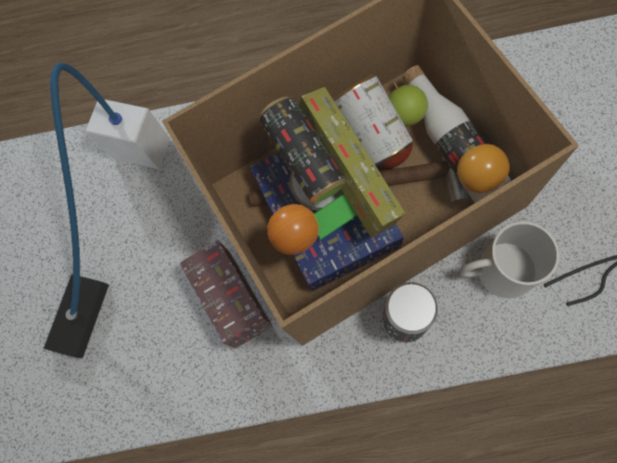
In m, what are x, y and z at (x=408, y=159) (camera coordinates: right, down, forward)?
(0.158, -0.114, 0.904)

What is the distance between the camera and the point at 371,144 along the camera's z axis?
0.775 metres

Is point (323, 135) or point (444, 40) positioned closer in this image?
point (323, 135)

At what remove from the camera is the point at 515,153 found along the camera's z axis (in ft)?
2.619

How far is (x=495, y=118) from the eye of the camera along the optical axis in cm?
79.4

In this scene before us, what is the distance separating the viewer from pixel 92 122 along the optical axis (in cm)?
85.9

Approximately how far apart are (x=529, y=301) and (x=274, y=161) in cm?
42.7

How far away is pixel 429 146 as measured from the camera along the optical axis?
0.907 metres

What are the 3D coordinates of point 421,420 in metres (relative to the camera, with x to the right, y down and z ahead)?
(0.334, 0.557, 1.687)

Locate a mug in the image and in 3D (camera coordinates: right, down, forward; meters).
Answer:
(517, 259), at (0.308, 0.041, 0.843)

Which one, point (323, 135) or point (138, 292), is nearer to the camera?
point (323, 135)

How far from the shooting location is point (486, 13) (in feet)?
6.719

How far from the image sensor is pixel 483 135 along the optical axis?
0.858m

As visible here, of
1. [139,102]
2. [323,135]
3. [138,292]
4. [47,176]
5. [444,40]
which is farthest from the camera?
[139,102]

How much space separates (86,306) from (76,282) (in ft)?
0.187

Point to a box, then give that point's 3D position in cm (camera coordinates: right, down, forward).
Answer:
[352,163], at (5.5, -8.5, 72.1)

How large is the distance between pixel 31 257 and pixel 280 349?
0.427 m

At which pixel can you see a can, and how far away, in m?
(302, 149), 0.712 m

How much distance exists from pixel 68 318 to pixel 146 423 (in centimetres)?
19.2

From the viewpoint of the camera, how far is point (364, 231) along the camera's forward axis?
82.1 cm
